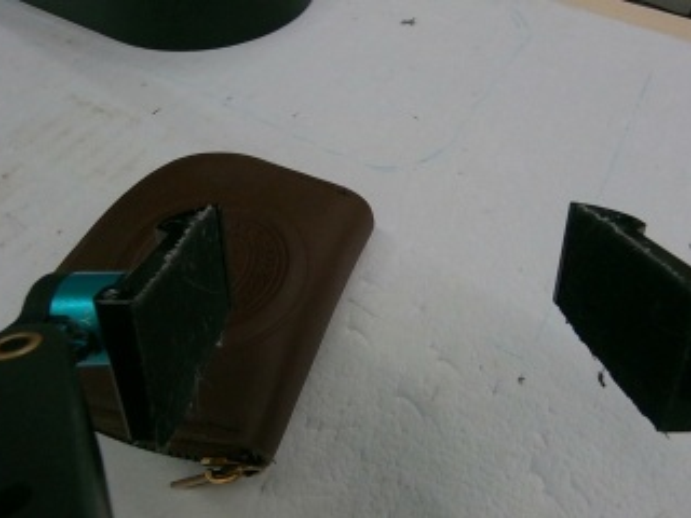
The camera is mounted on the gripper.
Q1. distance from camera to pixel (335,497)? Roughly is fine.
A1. 136 millimetres

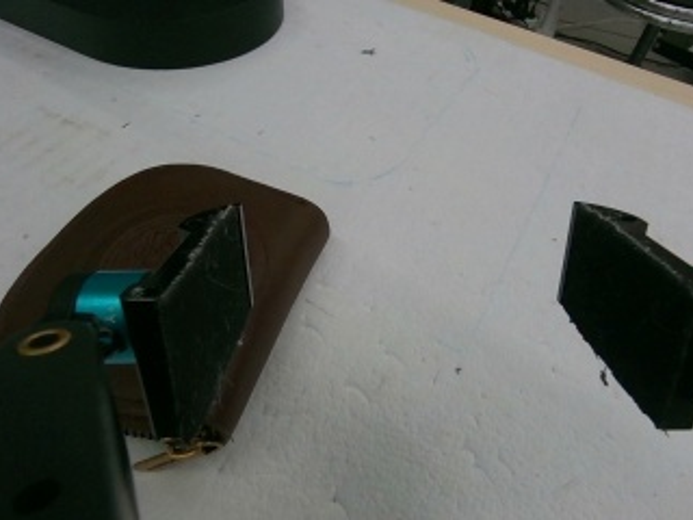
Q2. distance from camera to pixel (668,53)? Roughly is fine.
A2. 1436 millimetres

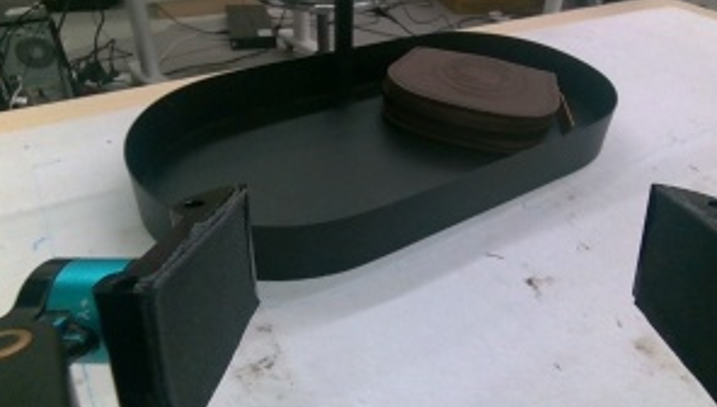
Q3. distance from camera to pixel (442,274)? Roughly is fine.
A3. 230 millimetres

